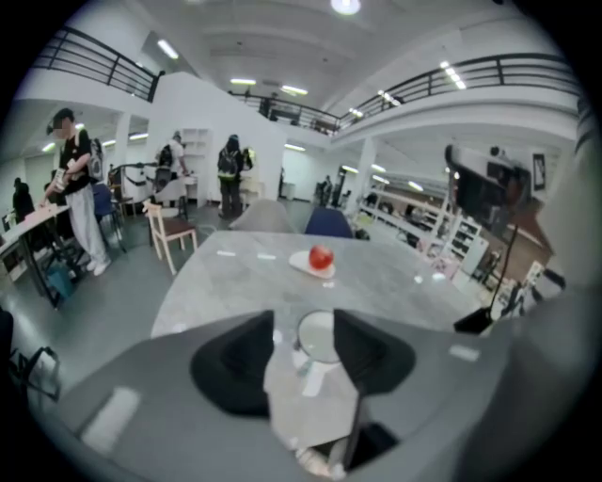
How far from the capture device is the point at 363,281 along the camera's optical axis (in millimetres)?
449

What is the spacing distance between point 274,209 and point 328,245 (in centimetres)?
59.7

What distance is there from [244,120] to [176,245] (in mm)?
3212

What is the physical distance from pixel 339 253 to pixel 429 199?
7488mm

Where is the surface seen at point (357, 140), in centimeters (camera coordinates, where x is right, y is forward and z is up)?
(143.5, 305.6, 260.9)

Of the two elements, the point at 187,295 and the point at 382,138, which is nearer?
the point at 187,295

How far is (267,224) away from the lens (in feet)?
3.422

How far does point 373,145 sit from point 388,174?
86.4 cm

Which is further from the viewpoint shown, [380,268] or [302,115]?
[302,115]

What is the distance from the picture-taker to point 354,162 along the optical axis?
565.8cm

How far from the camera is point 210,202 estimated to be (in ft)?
11.106

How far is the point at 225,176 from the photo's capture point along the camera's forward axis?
246.0cm

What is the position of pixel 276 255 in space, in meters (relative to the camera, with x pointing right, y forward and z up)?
(-0.090, 0.483, -0.048)

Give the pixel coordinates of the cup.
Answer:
(319,335)

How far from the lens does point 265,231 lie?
3.403 ft

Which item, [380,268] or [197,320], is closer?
[197,320]

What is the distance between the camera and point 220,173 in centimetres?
244.9

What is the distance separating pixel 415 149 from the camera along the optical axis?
269.2 cm
